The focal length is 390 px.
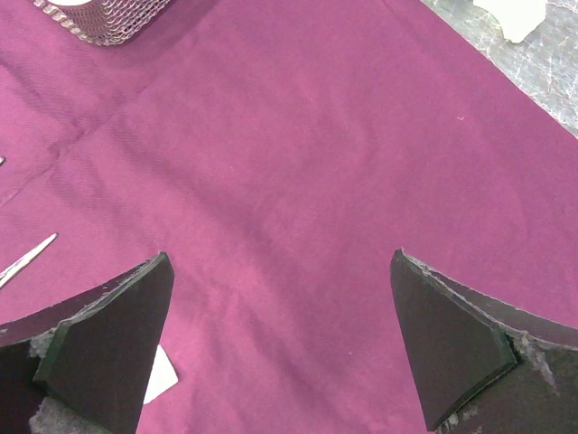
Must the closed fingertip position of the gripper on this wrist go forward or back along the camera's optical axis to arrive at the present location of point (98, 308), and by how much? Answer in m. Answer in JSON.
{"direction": "back", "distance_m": 0.059}

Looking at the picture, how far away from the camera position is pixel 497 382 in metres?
0.076

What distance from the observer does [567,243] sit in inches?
12.71

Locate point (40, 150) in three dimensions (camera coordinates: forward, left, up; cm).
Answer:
(29.7, 19.2, 5.1)

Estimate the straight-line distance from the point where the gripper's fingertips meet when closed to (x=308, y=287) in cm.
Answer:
15.2

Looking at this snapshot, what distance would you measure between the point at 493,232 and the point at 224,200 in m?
0.219

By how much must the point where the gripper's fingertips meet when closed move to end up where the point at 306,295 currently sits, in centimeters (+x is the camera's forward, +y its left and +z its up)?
(14.5, -1.7, -4.2)

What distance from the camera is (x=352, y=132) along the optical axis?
0.324m

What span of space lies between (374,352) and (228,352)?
0.108 meters

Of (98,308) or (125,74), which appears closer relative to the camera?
(98,308)

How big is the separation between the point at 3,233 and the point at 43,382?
27.1cm

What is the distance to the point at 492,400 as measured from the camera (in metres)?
0.078

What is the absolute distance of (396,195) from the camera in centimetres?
31.7

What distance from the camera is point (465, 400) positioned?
8.9 centimetres

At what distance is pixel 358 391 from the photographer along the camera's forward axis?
0.934ft

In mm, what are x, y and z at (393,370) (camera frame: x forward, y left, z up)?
(290, -78, -114)

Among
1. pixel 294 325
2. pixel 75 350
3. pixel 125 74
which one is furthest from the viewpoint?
pixel 125 74

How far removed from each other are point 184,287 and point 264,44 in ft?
0.692

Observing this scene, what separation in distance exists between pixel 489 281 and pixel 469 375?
25.3 centimetres

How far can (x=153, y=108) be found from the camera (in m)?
0.312

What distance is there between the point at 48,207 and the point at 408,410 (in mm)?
306

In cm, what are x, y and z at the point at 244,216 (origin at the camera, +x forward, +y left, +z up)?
(30.2, 3.5, 0.0)

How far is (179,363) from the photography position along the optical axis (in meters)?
0.277

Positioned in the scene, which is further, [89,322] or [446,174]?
[446,174]

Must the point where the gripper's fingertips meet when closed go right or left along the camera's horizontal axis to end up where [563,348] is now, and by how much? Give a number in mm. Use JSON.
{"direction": "right", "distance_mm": 47}

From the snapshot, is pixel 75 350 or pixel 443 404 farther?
pixel 443 404

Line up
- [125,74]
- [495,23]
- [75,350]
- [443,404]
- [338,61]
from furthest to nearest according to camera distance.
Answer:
[495,23], [338,61], [125,74], [443,404], [75,350]
